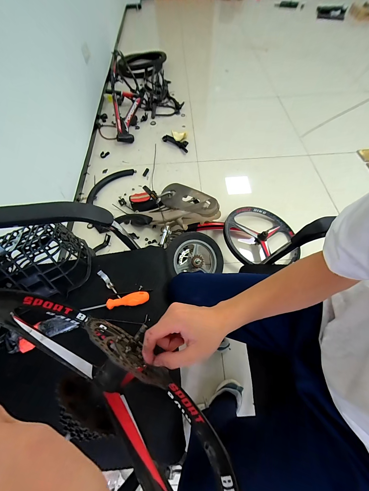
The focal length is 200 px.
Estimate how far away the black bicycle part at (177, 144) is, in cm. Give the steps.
Opposite edges: (162, 137), (187, 150)
Actual size parallel to the image plane ~ 21.3 cm
Size in the image = sqrt((187 - 162)**2 + (150 - 137)**2) = 28 px
Depth = focal length * actual size / size in the image = 200 * 21.3 / 28 = 152.1 cm
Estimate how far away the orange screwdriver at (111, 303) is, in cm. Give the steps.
Opposite edges: (81, 311), (148, 293)
Actual size parallel to the image plane ~ 17.6 cm
Size in the image = sqrt((148 - 81)**2 + (311 - 293)**2) = 69 px
Depth = focal length * actual size / size in the image = 200 * 17.6 / 69 = 51.0 cm
